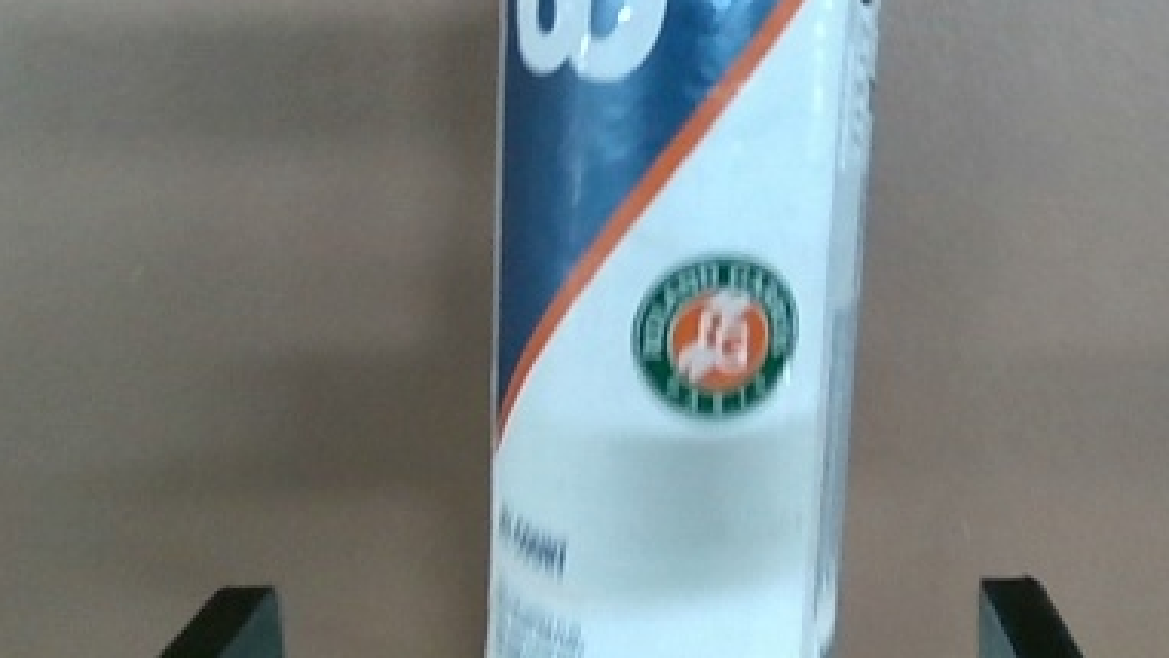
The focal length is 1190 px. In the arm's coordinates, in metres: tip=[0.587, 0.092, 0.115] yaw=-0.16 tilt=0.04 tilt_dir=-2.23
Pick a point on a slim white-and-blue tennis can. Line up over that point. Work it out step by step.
Slim white-and-blue tennis can: pixel (677, 356)
Where the gripper would land: (651, 481)
Error right in the image ~ 0.005 m
Error up in the image ~ 0.023 m
Image right, in the arm's axes = (cos(yaw), sin(yaw)) = (cos(-0.16), sin(-0.16)) = (0.987, -0.159)
Image up, in the arm's axes = (-sin(yaw), cos(yaw)) = (0.159, 0.987)
Move = error right * image right + error up * image up = 0.005 * (0.987, -0.159) + 0.023 * (0.159, 0.987) = (0.009, 0.022) m
New position = tip + move = (0.587, 0.092) + (0.009, 0.022) = (0.596, 0.114) m
Distance to move = sqrt(0.009**2 + 0.022**2) = 0.024 m
Already lined up (within 0.02 m)? 0.024 >= 0.02, so no
